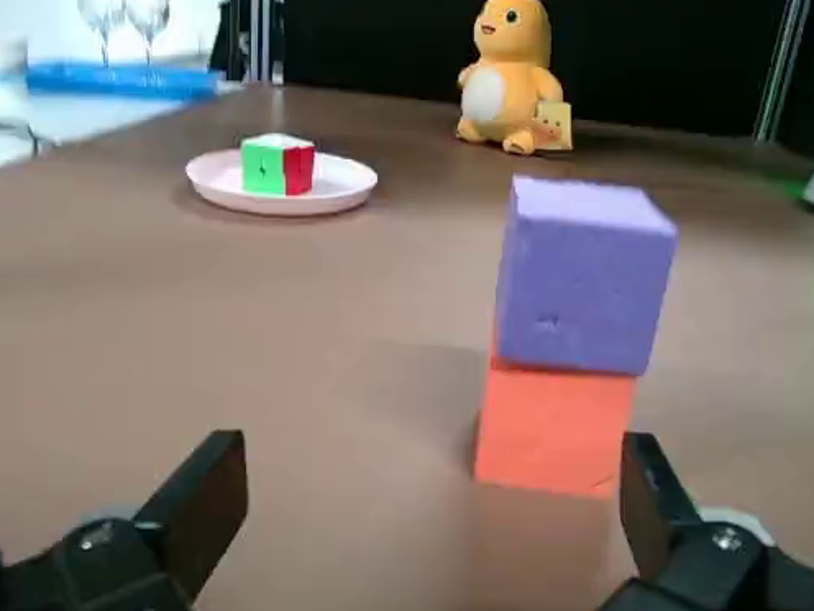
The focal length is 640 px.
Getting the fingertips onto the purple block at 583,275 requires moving 1.9 inches to the right, 1.0 inches up and 3.5 inches forward.
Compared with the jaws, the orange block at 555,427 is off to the right.
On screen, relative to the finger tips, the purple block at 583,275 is higher.
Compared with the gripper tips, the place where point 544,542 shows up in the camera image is lower.
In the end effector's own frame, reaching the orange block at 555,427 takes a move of 1.6 inches to the right, 1.7 inches down and 4.1 inches forward.
